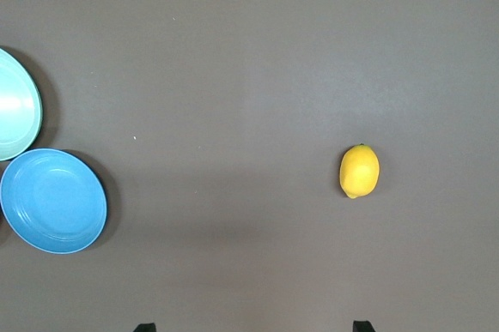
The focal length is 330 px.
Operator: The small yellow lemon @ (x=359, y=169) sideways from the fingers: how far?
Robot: Around 5.7 in to the right.
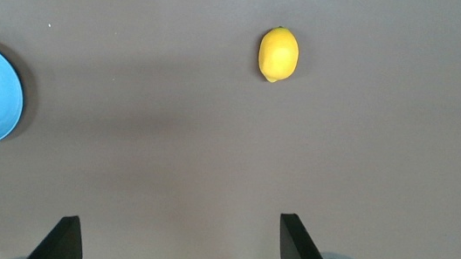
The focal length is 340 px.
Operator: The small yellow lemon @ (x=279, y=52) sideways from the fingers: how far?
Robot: Around 5.3 in to the right.
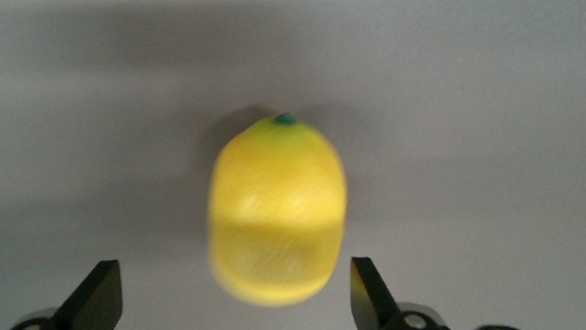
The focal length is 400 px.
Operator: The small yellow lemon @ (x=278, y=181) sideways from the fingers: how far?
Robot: Around 0.7 in to the right.
